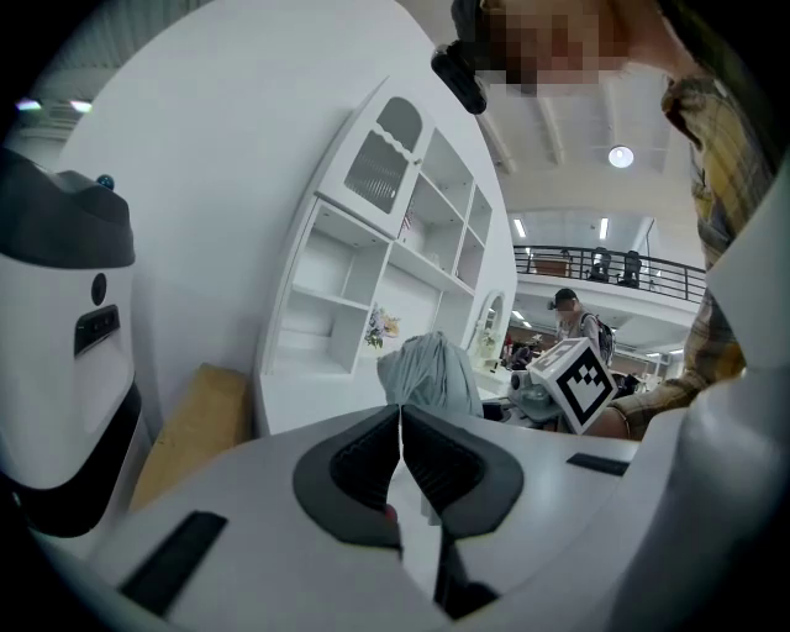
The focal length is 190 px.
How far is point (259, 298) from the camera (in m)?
0.56
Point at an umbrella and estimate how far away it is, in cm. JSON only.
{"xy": [430, 375], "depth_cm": 15.5}
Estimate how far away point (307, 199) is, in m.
0.46
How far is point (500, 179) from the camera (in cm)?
446.5
